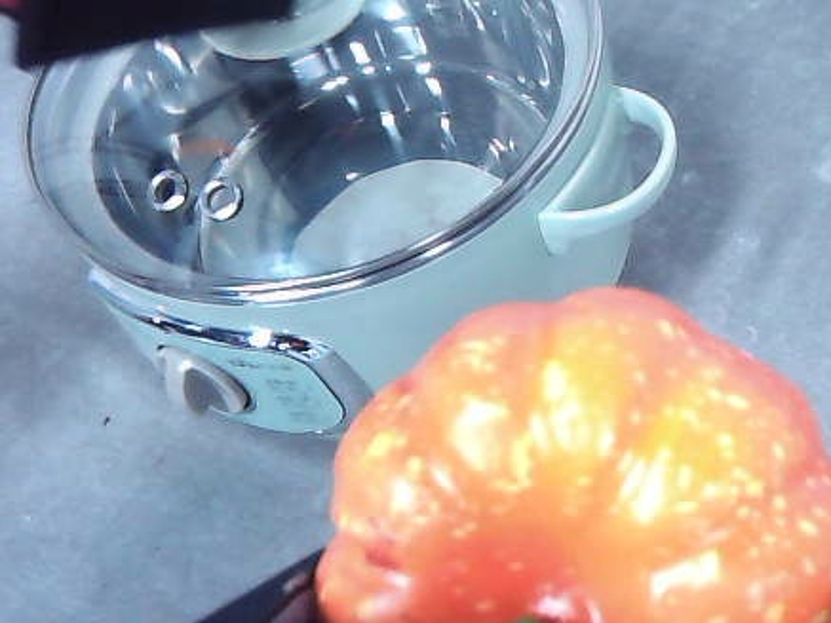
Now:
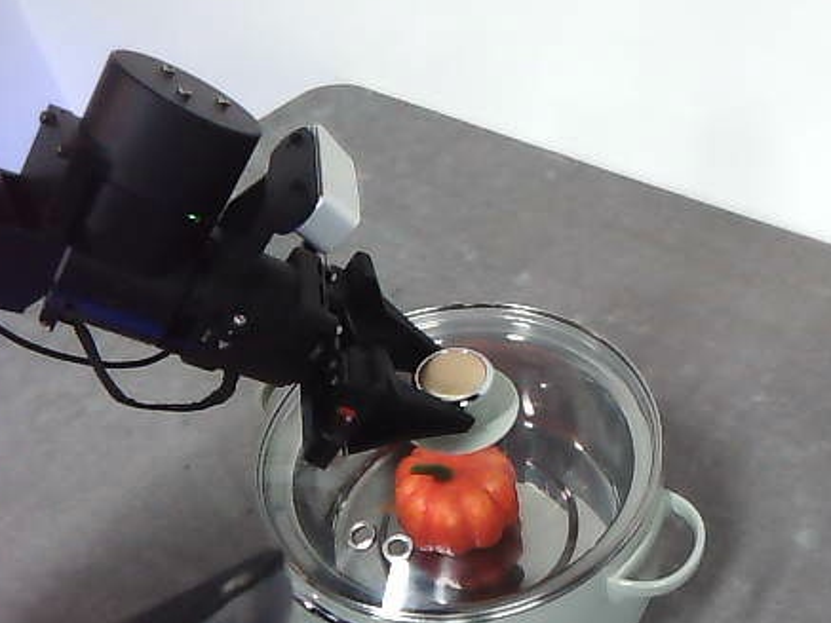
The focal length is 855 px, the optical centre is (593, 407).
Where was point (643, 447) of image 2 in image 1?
[575, 25]
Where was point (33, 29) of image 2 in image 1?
out of view
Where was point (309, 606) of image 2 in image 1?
[126, 310]
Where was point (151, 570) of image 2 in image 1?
[1, 328]
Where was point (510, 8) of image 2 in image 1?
out of view
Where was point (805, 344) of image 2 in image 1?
out of view
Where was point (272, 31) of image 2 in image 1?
out of view
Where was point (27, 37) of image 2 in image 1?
out of view
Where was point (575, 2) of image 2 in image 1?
out of view
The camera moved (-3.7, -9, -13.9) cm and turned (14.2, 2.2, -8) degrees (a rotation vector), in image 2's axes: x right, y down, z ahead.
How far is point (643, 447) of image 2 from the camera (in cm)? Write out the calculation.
In image 1: (575, 25)
Lens distortion: small
Corrected for the turn = (575, 25) rotated by (-14.2, -2.2, 8) degrees = (580, 256)
Shift in y = 256 - 447 = -191 px
Pixels from centre = 256 - 407 = -151 px
Depth = (focal length × move down - pixels from centre × move ahead) / shift = (855 × (-9) - (-151) × (-13.9)) / (-191) = (-7695 - 2098.9) / (-191) = -9793.9 / (-191) = 51.3 cm
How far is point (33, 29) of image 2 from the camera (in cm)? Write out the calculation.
In image 1: out of view, so can't triangulate
Depth ≈ 132.1 cm
